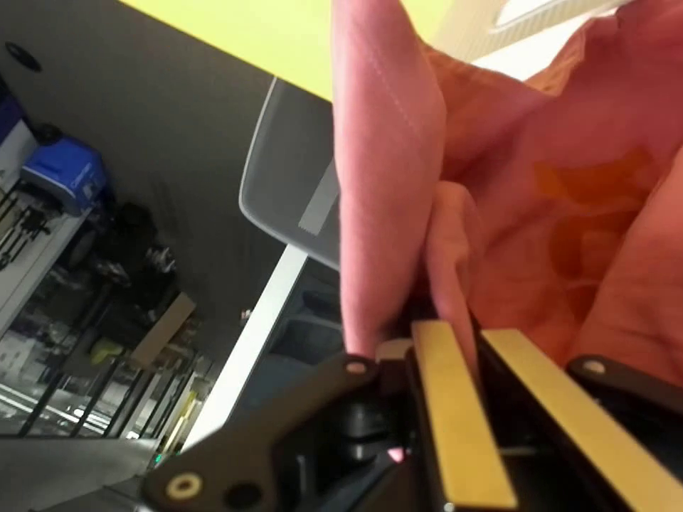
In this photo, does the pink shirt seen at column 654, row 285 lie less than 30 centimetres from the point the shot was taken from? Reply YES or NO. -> YES
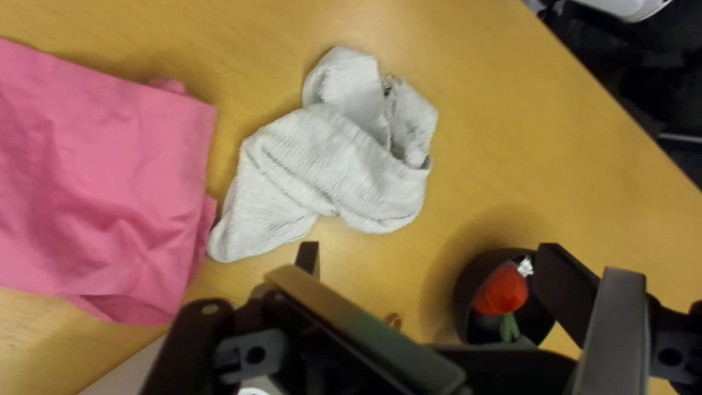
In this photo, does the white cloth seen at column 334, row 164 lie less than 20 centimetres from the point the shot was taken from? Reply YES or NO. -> NO
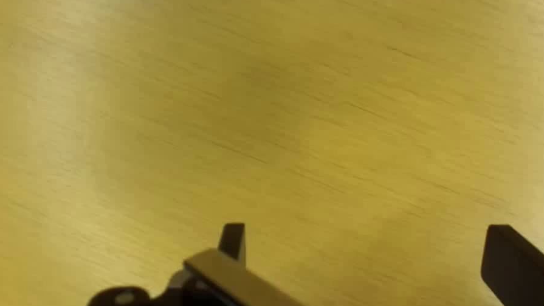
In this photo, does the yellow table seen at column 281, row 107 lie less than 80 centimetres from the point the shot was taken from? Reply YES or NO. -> YES
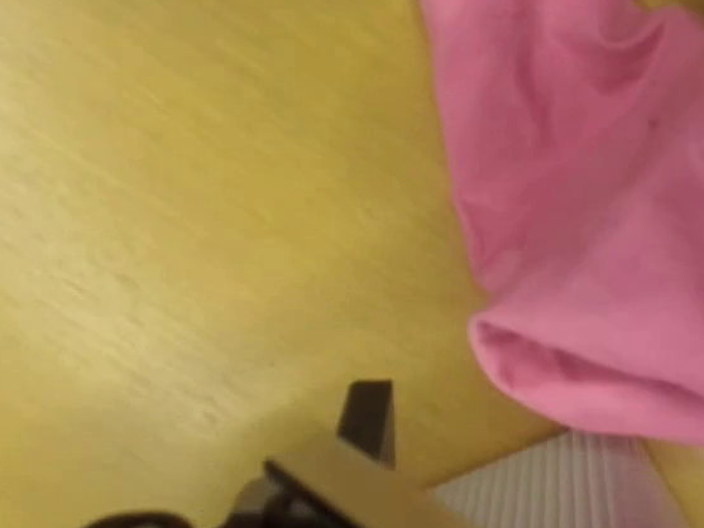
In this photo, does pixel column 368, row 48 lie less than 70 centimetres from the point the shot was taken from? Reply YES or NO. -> YES
